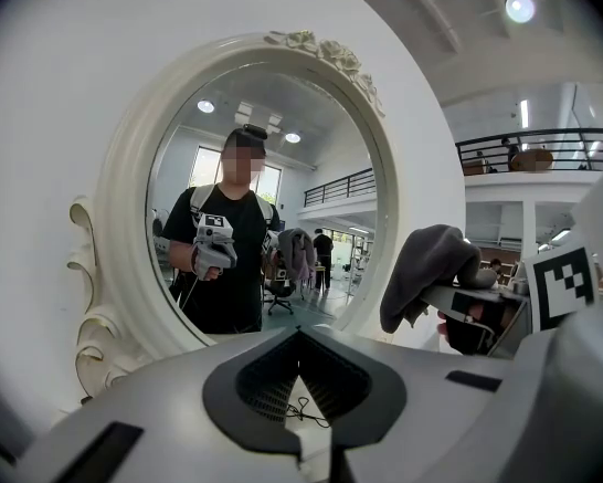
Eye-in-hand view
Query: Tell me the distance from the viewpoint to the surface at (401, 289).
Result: The surface at (401, 289) is at a depth of 15.6 cm.
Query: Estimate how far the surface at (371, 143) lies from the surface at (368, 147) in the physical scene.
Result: Measured point to point, the surface at (368, 147) and the surface at (371, 143) are 1.4 cm apart.
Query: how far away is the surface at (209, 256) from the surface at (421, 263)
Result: From the surface at (421, 263) to the surface at (209, 256) it is 43.0 cm.
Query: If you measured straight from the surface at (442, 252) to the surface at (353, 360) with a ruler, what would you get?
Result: Between the surface at (442, 252) and the surface at (353, 360), the distance is 14.2 cm.
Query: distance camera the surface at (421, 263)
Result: The surface at (421, 263) appears at a camera distance of 14.7 cm.
